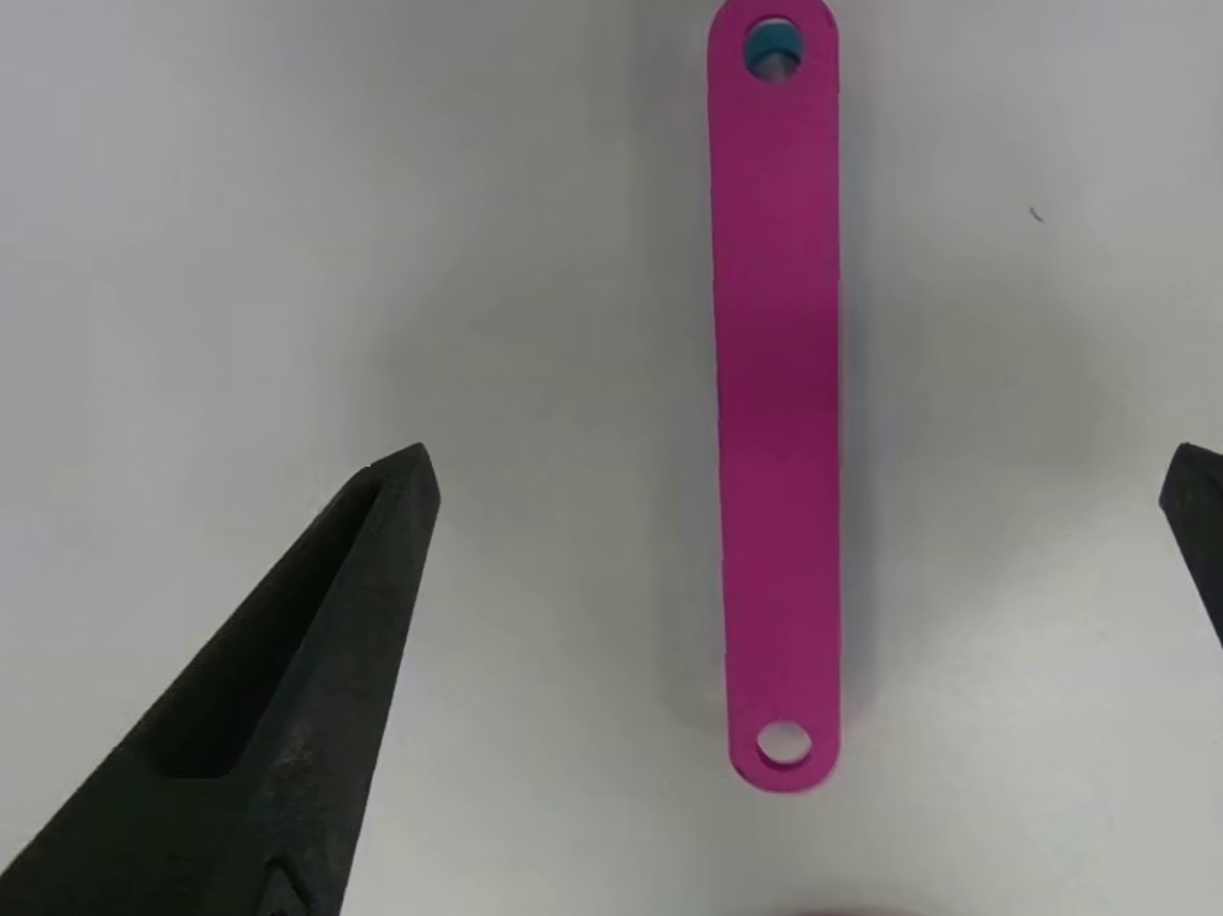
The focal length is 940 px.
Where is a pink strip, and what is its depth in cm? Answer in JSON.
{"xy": [774, 118], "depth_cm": 13.6}
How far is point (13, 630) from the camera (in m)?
0.186
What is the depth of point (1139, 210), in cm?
15.5
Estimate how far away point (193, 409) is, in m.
0.173
